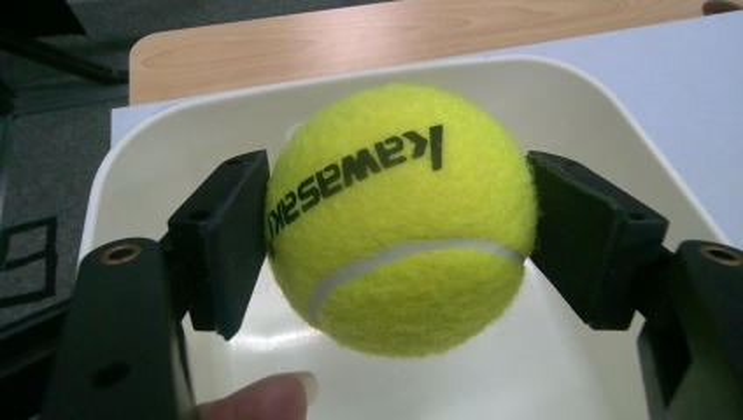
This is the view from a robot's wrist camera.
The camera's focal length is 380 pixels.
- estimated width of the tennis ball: 6.6 centimeters
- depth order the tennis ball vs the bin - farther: the bin
